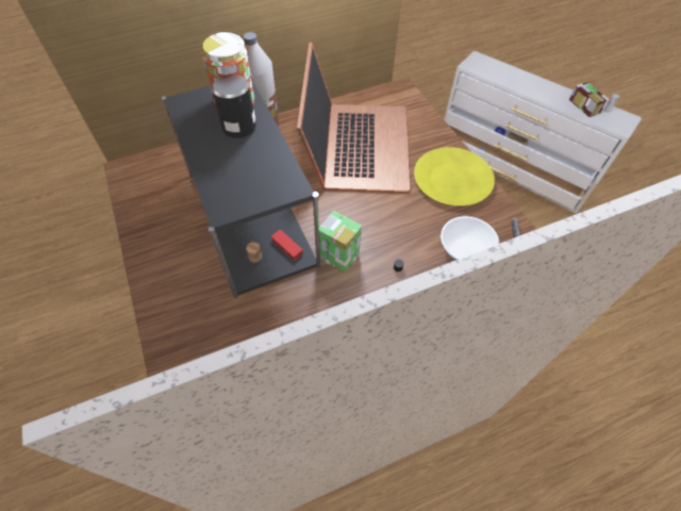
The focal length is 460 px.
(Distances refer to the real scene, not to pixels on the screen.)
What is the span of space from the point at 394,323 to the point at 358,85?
4.048 feet

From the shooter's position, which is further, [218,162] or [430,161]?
[430,161]

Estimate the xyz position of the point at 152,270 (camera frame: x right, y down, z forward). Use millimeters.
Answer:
(-453, 37, 1102)

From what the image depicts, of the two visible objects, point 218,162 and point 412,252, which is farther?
point 412,252

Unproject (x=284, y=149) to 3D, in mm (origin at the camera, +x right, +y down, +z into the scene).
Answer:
(-117, -222, 967)

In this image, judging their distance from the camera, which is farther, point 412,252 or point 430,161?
point 430,161

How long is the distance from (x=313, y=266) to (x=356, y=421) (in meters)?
0.364

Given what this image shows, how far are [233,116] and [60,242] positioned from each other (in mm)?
1788

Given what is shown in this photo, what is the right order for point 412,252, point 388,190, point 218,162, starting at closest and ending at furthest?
point 218,162 → point 412,252 → point 388,190

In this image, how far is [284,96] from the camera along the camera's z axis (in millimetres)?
1525

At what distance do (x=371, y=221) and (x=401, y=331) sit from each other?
598 mm

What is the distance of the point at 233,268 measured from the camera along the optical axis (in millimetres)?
1091

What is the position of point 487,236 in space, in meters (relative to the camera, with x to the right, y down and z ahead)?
(0.358, -0.046, 1.141)

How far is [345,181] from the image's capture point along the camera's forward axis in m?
1.254

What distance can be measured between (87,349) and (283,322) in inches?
53.12

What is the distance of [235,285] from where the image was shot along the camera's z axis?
1.066 metres

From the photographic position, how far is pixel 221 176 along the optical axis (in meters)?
0.923

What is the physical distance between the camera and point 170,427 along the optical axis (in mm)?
558

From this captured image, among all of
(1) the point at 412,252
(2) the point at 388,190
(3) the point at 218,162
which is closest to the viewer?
(3) the point at 218,162

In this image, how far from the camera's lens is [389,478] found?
1.698 m

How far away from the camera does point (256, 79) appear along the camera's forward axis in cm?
116.1

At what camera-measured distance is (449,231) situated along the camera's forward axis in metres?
1.151

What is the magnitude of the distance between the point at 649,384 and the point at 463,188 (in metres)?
1.326
